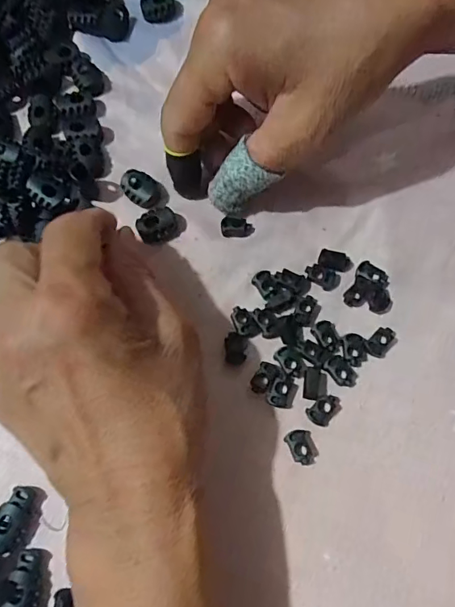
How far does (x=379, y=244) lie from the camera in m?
0.245

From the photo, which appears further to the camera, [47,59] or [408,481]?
[47,59]

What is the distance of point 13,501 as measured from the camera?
201 mm

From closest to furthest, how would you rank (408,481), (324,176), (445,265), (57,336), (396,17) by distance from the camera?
(57,336)
(396,17)
(408,481)
(445,265)
(324,176)

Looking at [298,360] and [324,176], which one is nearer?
[298,360]

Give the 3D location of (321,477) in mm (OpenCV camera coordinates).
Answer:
(44, 82, 211)

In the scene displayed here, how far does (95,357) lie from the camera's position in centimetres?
15.3

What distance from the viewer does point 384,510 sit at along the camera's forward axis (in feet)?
0.674

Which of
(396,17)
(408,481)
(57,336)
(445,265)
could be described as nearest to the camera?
(57,336)

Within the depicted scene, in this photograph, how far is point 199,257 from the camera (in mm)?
250

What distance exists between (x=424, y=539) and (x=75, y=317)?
7.06 inches

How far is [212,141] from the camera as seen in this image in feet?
0.839

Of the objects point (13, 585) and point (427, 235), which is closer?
point (13, 585)

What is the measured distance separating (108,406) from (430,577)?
0.161m

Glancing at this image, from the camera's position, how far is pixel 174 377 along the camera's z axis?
0.168 metres

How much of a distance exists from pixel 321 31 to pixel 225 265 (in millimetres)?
114

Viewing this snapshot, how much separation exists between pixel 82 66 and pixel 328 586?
312 millimetres

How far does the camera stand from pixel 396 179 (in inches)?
10.31

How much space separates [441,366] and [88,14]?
29.2cm

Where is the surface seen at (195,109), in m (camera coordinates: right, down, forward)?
(-0.015, -0.087, 0.208)

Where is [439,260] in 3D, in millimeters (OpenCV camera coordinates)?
(111, -22, 241)

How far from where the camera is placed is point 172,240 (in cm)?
25.3

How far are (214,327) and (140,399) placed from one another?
3.22 inches
